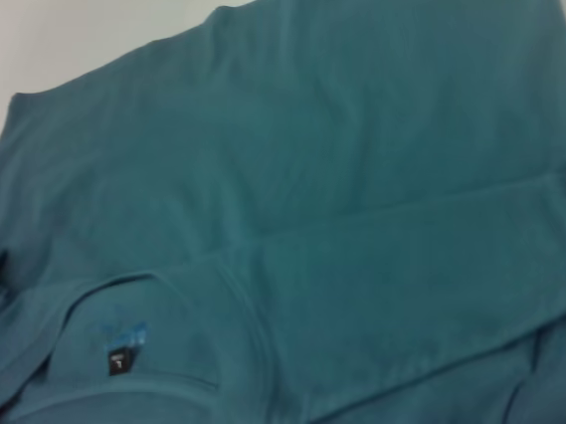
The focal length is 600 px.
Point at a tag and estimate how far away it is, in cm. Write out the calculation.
Location: (118, 356)
Edge pixels: (119, 348), (119, 373)
Apparent size = 373 - 348 = 25 px
True size: about 1.3 cm
Depth = focal length * true size / apparent size = 600 * 1.3 / 25 = 31.2 cm
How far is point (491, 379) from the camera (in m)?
0.232
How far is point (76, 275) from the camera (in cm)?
40.6
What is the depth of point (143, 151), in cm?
46.4
